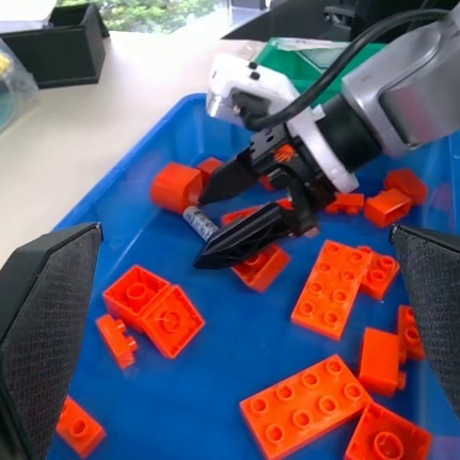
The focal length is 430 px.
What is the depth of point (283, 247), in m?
0.296
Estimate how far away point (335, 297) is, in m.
0.244
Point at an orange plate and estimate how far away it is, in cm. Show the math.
Pixel: (289, 414)
Endpoints: (254, 434), (355, 379)
Apparent span = sqrt((355 - 254)**2 + (434 - 379)**2) = 115 px
Real span ~ 5.7 cm
Distance = focal length * real span / apparent span = 430 * 5.7 / 115 = 21.3 cm
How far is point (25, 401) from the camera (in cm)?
6.3
